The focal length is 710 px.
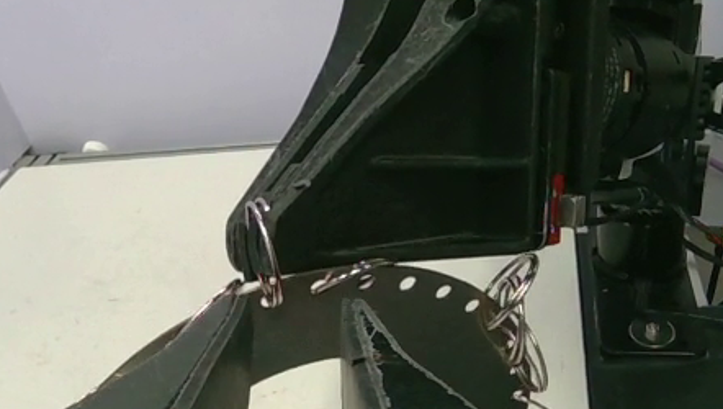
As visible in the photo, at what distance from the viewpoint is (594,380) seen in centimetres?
50.0

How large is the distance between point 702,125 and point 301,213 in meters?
0.234

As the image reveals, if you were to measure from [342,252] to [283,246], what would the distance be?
0.016 metres

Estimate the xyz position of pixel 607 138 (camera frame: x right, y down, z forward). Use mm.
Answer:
(85, -23, 253)

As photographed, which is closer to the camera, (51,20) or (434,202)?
(434,202)

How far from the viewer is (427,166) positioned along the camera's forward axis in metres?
0.178

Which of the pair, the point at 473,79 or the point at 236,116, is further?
the point at 236,116

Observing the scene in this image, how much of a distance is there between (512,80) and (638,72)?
0.083 metres

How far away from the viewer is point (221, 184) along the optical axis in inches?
31.86

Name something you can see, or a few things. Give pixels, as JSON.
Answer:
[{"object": "holed ring", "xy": [432, 303]}]

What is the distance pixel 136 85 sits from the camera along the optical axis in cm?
92.1

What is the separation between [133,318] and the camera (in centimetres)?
64.1

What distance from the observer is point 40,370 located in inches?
23.87

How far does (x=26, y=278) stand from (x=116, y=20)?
0.343 metres

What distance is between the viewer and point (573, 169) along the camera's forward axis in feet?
0.670

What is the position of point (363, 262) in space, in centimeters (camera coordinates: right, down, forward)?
(0.0, 1.4, 16.9)

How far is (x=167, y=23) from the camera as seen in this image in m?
0.857

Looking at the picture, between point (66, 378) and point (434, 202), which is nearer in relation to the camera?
point (434, 202)
